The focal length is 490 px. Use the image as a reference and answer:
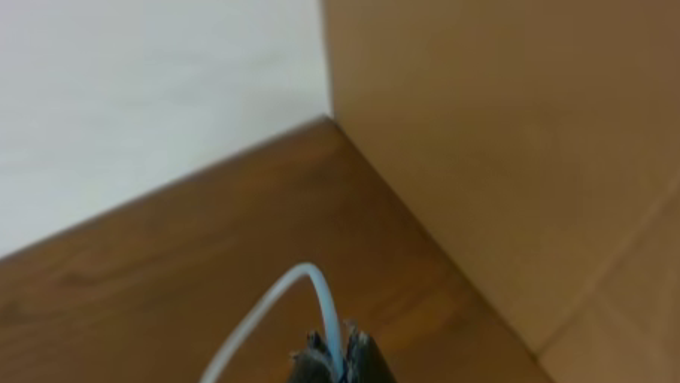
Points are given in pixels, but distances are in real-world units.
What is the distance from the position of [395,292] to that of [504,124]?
23.4cm

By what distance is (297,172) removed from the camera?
2.092 ft

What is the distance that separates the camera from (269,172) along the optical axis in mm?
639

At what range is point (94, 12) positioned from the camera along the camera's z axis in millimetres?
444

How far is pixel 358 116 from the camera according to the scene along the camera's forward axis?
61.2 cm

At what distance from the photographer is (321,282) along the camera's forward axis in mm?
530

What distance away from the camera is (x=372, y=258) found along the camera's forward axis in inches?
21.77

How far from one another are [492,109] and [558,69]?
7.5cm

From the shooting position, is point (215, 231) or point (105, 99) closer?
point (105, 99)

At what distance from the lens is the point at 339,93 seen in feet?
2.090

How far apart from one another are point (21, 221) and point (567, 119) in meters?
0.572

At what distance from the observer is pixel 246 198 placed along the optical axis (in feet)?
2.007

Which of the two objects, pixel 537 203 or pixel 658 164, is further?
pixel 537 203

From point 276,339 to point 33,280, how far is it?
299mm

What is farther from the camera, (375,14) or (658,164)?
(375,14)

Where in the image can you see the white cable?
(240, 328)

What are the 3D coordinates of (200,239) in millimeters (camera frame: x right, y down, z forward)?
(-167, 58, 577)

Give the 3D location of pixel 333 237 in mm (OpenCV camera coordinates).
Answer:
(-8, 55, 572)
